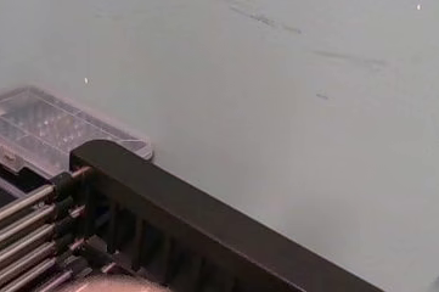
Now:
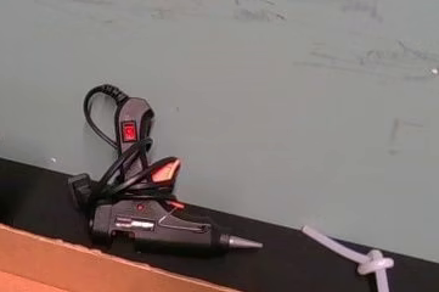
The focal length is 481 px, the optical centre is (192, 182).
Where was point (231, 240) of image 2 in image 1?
out of view
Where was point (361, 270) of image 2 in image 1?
out of view
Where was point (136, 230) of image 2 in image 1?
out of view
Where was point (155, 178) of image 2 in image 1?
out of view
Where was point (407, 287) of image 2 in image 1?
out of view
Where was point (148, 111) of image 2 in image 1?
out of view
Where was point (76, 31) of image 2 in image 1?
out of view
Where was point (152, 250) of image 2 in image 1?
out of view
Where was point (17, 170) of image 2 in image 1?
out of view
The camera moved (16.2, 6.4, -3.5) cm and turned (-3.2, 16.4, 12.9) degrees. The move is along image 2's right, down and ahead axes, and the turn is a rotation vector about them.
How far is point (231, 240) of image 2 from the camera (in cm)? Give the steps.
In image 1: out of view, so can't triangulate
Depth by eye ≈ 34.8 cm
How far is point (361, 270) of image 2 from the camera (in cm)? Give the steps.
In image 1: out of view, so can't triangulate
Depth by eye ≈ 35.1 cm
